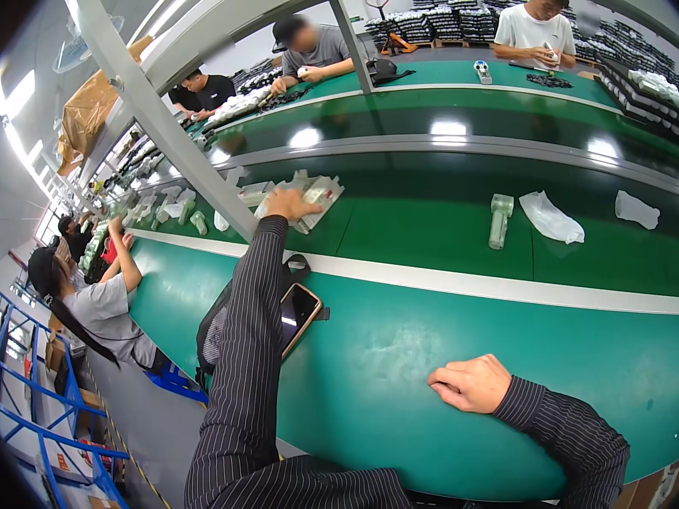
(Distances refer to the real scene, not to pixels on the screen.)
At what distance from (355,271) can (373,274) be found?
40 millimetres

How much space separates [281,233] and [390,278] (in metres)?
0.209

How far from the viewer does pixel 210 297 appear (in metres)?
0.627

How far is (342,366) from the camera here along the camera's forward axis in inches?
16.73

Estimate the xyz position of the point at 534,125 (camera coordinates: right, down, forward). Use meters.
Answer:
(1.165, -0.785, 1.094)

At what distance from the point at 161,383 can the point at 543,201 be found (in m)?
1.604

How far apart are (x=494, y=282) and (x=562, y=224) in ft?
0.662

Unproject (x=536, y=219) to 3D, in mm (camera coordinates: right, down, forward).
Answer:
(389, -69, 404)

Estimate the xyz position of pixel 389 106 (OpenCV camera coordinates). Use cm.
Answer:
(21.6, -66.9, 102.3)

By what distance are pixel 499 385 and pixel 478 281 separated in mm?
188

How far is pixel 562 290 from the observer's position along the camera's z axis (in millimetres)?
331

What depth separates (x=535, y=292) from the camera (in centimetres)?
34.4

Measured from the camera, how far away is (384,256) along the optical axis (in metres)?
0.510

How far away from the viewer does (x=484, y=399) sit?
268mm

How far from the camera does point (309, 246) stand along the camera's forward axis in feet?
1.988

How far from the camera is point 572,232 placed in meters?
0.343

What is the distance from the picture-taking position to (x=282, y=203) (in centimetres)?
52.0
